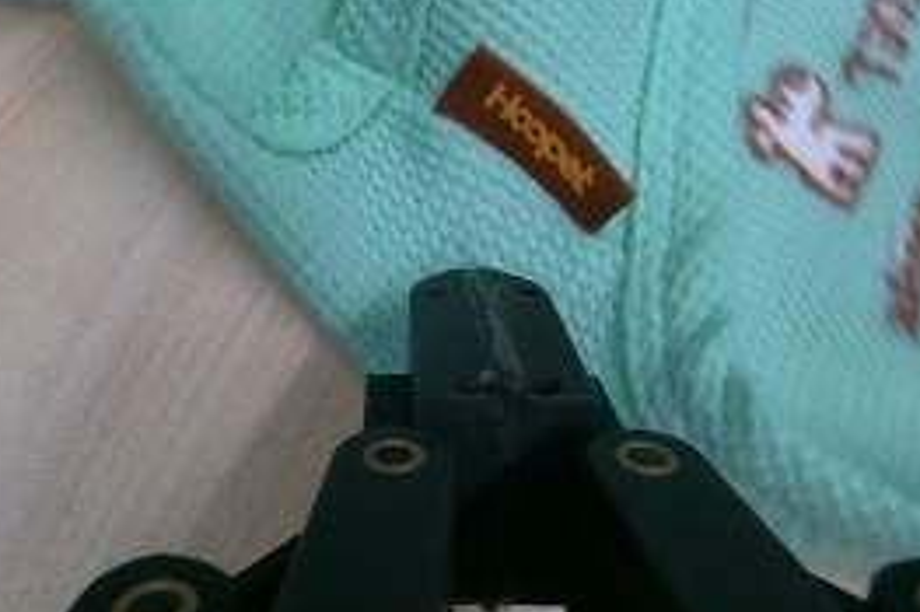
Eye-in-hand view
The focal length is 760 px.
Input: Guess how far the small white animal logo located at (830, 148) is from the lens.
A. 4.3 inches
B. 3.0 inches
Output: A. 4.3 inches
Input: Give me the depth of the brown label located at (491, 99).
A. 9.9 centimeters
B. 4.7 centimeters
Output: A. 9.9 centimeters
